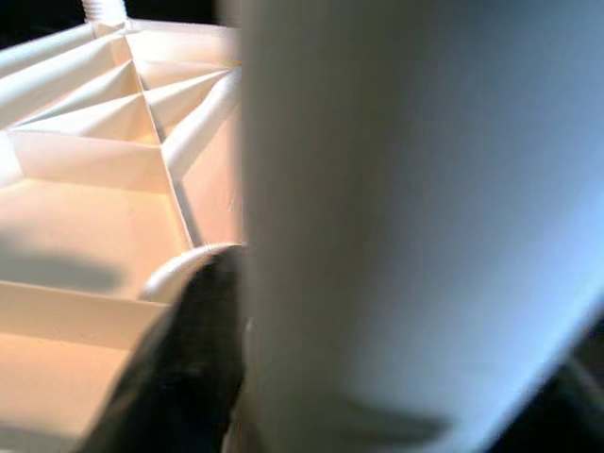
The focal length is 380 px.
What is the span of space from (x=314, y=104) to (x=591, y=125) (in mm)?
33

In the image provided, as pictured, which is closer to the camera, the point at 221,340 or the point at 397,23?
the point at 397,23

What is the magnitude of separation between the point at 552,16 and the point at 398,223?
2.7 centimetres

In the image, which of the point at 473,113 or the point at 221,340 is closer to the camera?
the point at 473,113

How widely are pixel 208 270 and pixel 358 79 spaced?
4.8 cm

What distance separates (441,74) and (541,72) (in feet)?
0.036

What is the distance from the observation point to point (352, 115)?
45 mm

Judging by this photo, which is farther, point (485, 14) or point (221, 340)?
point (221, 340)

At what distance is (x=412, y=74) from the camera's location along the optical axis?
0.138 feet

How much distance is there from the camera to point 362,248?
2.01 inches

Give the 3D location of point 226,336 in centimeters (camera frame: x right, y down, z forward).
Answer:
(-1.3, 2.0, 6.5)

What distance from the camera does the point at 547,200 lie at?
0.048 meters

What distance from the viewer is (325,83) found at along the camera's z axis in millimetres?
45

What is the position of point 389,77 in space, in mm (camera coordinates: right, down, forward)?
(10, -16, 43)

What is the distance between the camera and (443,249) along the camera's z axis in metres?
0.050

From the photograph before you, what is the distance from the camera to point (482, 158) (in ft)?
0.149

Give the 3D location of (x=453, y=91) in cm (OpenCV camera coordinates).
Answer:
(1.7, -1.5, 4.3)

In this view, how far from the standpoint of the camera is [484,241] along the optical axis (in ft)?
0.163

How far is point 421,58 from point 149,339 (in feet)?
0.195

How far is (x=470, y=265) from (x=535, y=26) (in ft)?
0.095

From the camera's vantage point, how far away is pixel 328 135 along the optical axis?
1.84 inches
